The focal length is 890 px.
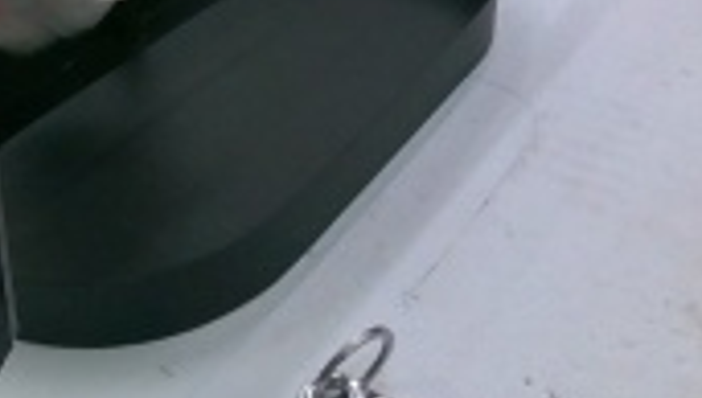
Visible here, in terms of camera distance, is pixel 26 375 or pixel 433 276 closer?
pixel 26 375

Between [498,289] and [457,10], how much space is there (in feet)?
0.581

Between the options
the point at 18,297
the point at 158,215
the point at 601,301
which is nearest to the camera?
the point at 18,297

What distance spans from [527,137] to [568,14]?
102mm

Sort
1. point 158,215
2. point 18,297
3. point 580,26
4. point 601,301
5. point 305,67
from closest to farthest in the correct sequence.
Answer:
point 18,297 → point 601,301 → point 158,215 → point 305,67 → point 580,26

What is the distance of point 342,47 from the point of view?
40.2 cm

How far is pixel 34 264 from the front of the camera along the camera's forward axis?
0.299 meters

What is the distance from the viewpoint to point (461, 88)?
0.379 m

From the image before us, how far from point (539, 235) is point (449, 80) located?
8.4cm

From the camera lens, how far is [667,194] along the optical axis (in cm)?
33.2

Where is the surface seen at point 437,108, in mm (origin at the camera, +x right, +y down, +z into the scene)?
(35, -38, 365)

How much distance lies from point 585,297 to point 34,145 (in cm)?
21.2

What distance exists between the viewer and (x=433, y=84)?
350 mm

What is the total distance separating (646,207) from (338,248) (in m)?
0.114

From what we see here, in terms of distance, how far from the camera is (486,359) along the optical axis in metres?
0.276

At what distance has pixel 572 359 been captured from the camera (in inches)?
10.90

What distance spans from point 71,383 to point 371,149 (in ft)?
0.418

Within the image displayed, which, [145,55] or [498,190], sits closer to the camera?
[498,190]

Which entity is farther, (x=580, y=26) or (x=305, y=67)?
(x=580, y=26)

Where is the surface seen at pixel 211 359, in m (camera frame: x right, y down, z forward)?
(-0.042, 0.048, 0.274)

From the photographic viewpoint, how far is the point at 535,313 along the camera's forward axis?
11.38 inches

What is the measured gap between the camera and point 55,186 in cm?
32.8

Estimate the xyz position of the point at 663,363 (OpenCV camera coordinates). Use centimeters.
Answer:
(9.5, 4.9, 27.6)
